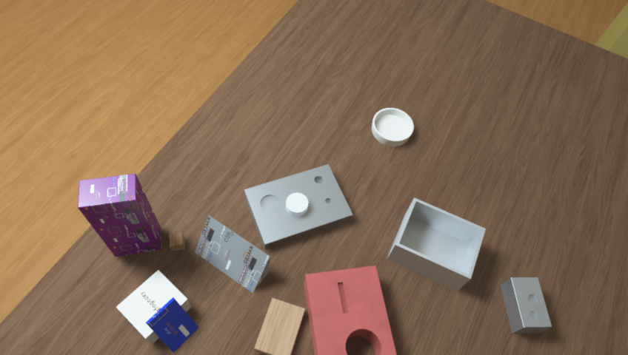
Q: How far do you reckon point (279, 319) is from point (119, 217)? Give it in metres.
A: 0.285 m
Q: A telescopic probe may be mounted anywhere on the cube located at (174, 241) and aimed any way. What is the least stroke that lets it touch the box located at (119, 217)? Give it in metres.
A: 0.016 m
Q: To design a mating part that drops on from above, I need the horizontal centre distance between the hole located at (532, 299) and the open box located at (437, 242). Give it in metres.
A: 0.172 m
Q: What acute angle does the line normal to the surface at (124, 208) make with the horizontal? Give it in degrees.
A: 0°
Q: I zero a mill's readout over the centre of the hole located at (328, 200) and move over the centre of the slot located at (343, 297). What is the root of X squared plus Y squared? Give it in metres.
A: 0.182 m
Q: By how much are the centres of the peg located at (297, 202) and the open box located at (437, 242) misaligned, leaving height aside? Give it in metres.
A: 0.247 m
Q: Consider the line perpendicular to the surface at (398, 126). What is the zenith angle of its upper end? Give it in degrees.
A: 0°
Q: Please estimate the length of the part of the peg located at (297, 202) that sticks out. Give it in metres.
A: 0.015 m
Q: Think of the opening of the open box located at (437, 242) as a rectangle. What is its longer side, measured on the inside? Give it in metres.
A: 0.119 m
